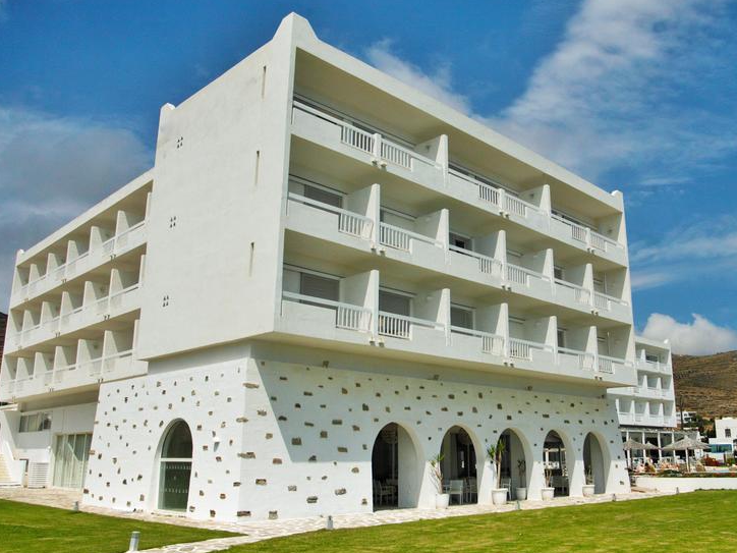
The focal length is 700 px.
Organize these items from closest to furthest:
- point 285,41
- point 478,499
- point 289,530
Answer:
point 289,530 < point 285,41 < point 478,499

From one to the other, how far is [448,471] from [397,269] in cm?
1047

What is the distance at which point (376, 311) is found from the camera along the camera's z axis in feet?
65.7

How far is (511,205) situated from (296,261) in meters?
9.27

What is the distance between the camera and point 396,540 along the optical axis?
45.8ft

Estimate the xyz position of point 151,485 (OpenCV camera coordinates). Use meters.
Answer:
(-6.43, 6.21, 21.35)

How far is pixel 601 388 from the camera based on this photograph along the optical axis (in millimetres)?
29789

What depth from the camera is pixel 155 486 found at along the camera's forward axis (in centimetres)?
2132

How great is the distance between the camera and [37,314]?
39.3 meters

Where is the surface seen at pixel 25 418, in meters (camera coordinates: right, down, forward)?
(-17.96, 7.46, 38.31)

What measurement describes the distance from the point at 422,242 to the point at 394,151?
3023 millimetres

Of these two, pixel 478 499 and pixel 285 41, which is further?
pixel 478 499

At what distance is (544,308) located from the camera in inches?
1061

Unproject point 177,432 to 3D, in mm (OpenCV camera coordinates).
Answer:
(-5650, 4639, 21328)

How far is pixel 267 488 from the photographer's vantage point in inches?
702

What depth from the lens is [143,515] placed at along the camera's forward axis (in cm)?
2028

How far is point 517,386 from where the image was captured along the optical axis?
25.7m

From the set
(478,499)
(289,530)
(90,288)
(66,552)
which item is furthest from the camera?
(90,288)

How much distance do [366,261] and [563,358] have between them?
9.79m

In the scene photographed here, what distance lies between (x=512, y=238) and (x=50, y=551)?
63.2 ft

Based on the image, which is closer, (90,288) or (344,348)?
(344,348)

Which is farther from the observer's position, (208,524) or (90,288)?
(90,288)

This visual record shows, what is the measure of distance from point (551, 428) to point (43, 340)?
23.7m
